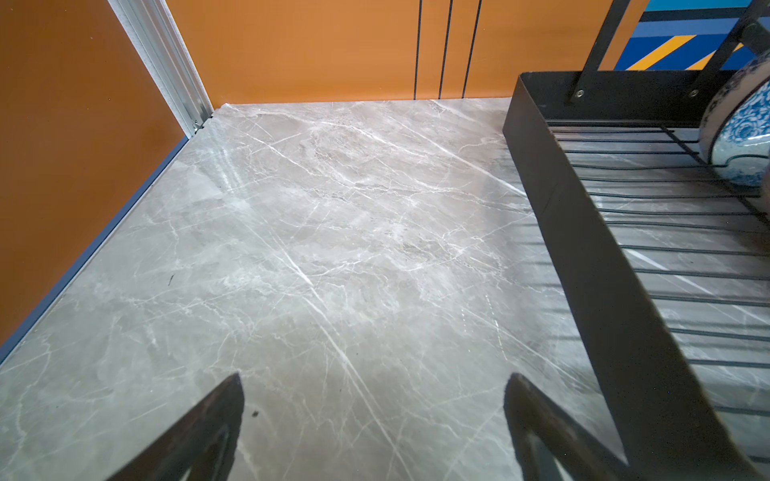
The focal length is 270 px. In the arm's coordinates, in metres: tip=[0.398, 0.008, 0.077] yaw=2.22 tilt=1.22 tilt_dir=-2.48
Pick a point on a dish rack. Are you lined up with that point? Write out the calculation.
Dish rack: pixel (656, 237)
Spot straight below the gripper: (377, 430)
Offset right in the image ~ 0.220 m
Offset up in the image ~ 0.112 m
Image right, in the arm's axes = (cos(yaw), sin(yaw)) = (cos(2.22), sin(2.22)) = (-0.605, 0.797)
Image up, in the arm's axes = (-sin(yaw), cos(yaw)) = (-0.797, -0.605)
Move = offset right * image right + offset up * image up = 0.220 * (-0.605, 0.797) + 0.112 * (-0.797, -0.605) = (-0.222, 0.108) m
Target = tip + move = (0.398, 0.008) + (-0.222, 0.108) = (0.176, 0.116) m
Length of the move = sqrt((-0.222)**2 + 0.108**2) = 0.247 m
Lined up (within 0.02 m)? 0.247 >= 0.02, so no
